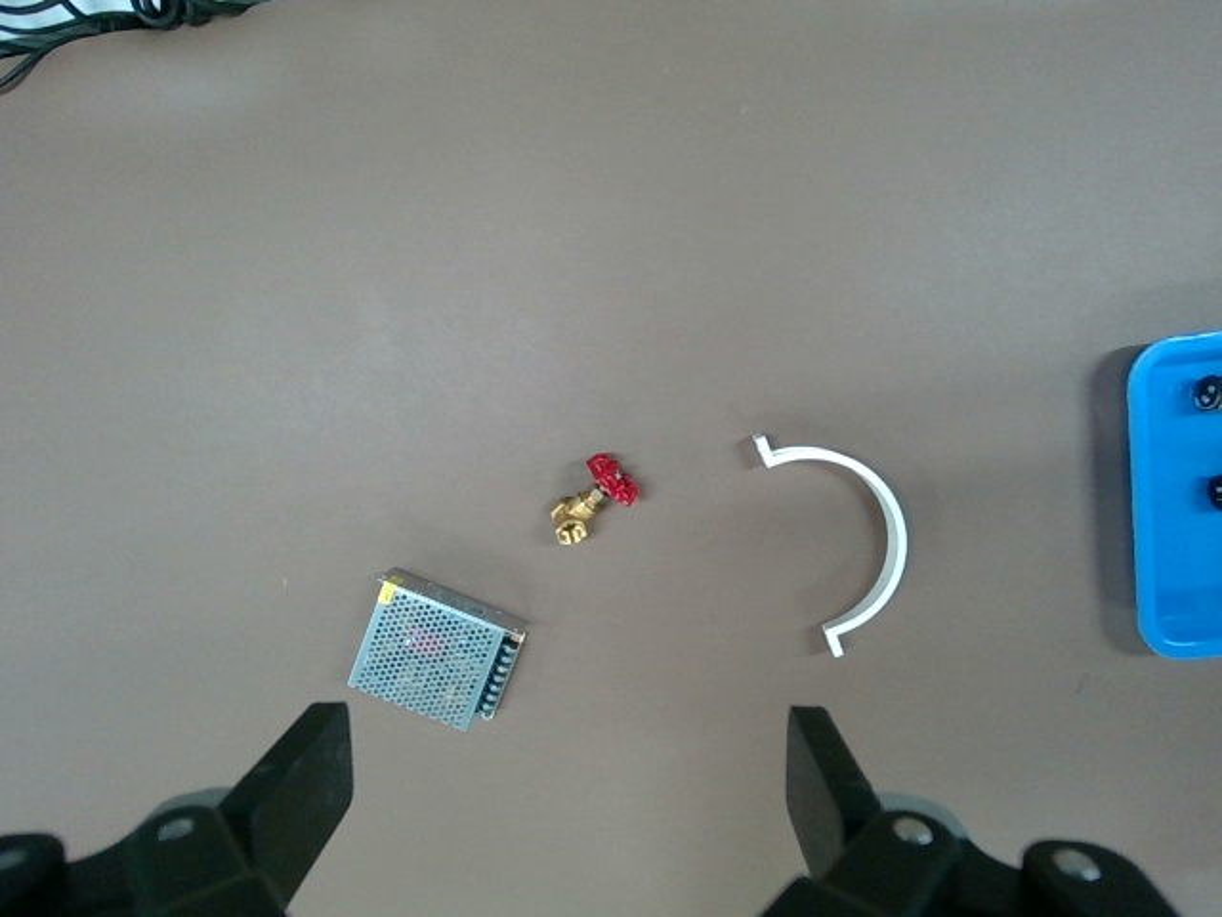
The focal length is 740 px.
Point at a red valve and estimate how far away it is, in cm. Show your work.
Location: (613, 478)
Endpoints: (593, 457), (633, 503)
Apparent size = sqrt((633 - 593)^2 + (503 - 457)^2) = 61 px
Actual size: about 5.0 cm
Distance from the camera = focal length * actual size / apparent size = 740 * 5.0 / 61 = 60.7 cm
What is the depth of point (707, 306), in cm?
61.7
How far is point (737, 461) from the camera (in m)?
0.63
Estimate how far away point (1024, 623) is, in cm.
63.6
